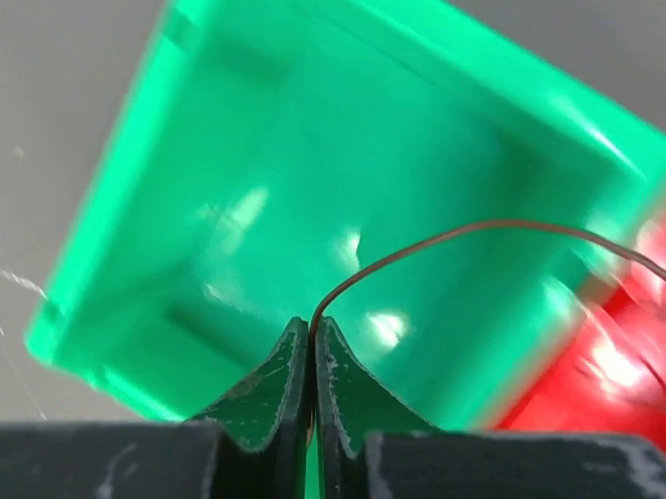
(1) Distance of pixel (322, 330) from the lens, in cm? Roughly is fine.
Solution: About 13 cm
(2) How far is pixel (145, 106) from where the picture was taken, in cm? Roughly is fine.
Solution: About 13 cm
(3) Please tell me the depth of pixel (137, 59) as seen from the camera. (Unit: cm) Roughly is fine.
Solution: About 21 cm
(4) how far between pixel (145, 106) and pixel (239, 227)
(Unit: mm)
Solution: About 88 mm
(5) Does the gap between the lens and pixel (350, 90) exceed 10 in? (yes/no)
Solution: No
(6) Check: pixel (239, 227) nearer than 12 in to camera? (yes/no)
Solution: Yes
